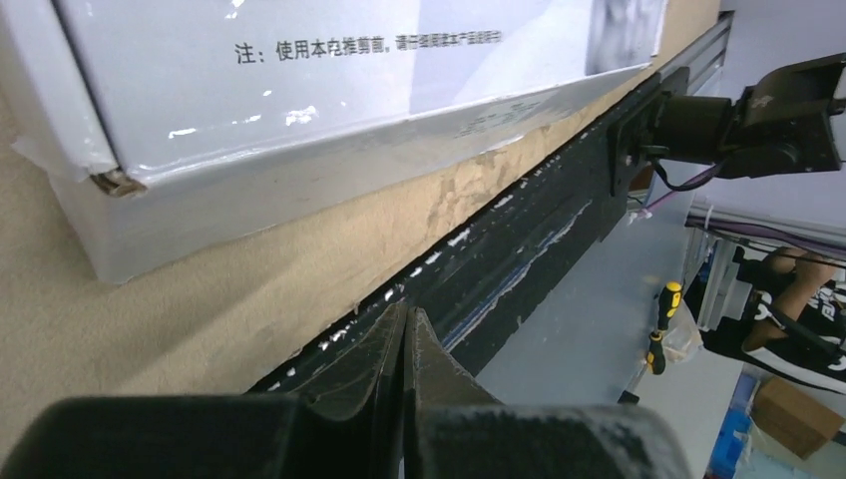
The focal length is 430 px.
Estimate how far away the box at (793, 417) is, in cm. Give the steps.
Actual size ~ 30.2 cm
Edges: (778, 441), (808, 396)
Apparent size = sqrt((808 - 778)**2 + (441 - 396)**2) = 54 px
Depth = focal length * actual size / apparent size = 430 * 30.2 / 54 = 240.5 cm
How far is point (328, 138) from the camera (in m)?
0.094
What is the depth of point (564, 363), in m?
0.448
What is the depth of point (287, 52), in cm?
8.2
